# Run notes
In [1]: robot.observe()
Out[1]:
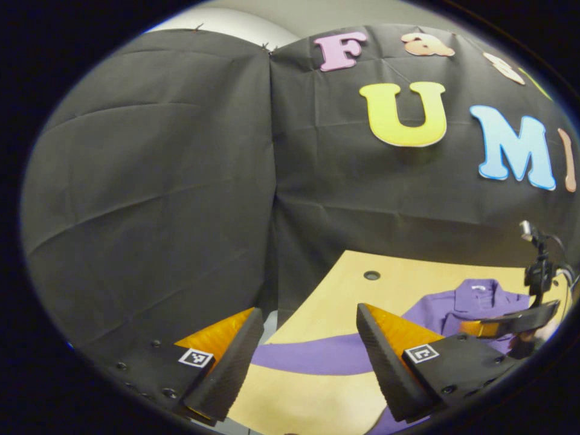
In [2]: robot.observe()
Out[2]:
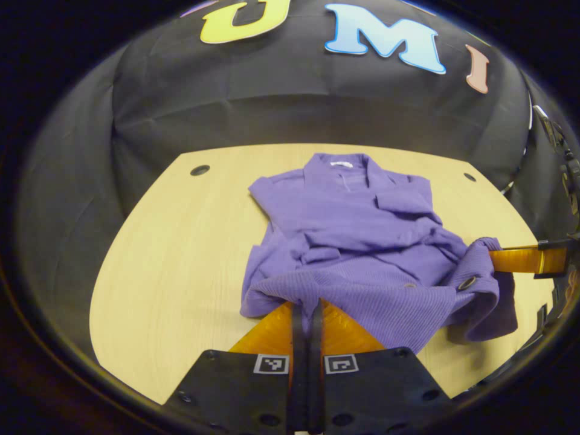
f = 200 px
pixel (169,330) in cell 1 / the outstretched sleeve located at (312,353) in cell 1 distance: 0.64 meters
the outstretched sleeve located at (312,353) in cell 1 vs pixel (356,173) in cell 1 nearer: the outstretched sleeve located at (312,353) in cell 1
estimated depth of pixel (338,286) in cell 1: 0.55 meters
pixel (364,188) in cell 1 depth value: 0.73 meters
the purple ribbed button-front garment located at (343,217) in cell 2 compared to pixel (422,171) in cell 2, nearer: the purple ribbed button-front garment located at (343,217) in cell 2
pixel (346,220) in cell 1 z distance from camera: 0.81 meters
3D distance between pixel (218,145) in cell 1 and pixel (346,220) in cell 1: 0.67 meters
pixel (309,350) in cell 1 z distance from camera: 0.32 meters
